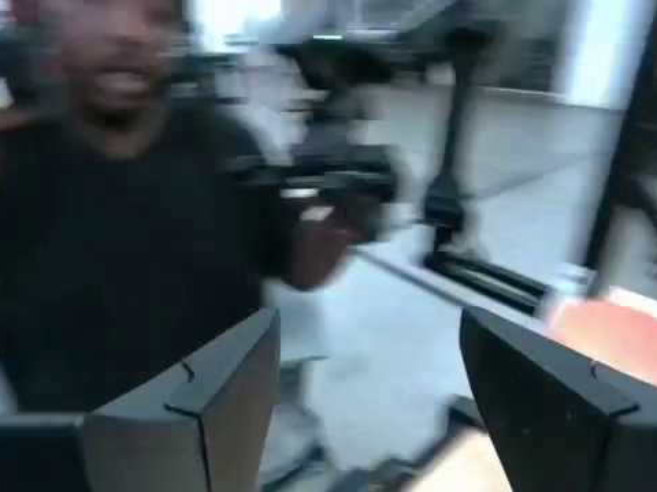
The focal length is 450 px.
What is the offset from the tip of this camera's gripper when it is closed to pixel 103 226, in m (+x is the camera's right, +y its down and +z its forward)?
(-0.229, -0.038, 0.317)

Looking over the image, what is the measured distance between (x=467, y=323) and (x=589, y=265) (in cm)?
56.7

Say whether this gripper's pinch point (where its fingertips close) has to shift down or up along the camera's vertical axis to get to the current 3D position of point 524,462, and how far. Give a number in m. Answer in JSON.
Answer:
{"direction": "down", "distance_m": 0.019}

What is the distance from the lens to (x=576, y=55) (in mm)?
4664

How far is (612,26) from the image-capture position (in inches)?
169.67

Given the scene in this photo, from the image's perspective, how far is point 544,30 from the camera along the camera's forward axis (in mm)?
4953

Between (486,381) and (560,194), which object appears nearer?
(486,381)

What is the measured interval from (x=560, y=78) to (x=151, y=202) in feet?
18.120

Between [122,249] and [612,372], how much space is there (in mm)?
443

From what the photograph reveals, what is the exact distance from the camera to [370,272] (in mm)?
2458

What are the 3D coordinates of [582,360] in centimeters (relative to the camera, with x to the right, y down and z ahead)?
(4.3, 1.9, 7.4)

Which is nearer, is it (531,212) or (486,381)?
(486,381)

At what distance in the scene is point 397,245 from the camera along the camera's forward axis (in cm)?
280.5

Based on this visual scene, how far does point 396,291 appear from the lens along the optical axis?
226.7cm

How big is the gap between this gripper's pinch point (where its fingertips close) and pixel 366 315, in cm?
199.2

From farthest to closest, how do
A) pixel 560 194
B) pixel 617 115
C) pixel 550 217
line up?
pixel 560 194, pixel 550 217, pixel 617 115

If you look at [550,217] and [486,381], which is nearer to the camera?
[486,381]

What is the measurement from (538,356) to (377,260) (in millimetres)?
2559

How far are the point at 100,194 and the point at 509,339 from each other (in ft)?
1.413

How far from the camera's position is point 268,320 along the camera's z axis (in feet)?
0.311

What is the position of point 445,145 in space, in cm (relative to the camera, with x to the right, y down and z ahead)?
(18.6, -16.0, 70.4)

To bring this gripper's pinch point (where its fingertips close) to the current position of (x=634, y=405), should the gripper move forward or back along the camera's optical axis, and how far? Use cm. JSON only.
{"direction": "back", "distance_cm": 5.0}

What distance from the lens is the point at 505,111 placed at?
5.323 m

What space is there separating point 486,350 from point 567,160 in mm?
4333

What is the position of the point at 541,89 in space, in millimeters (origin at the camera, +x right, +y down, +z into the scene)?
(2474, -1823, 5135)

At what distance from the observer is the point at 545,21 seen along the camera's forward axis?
4.915 metres

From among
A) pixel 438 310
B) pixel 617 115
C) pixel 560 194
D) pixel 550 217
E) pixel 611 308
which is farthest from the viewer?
pixel 560 194
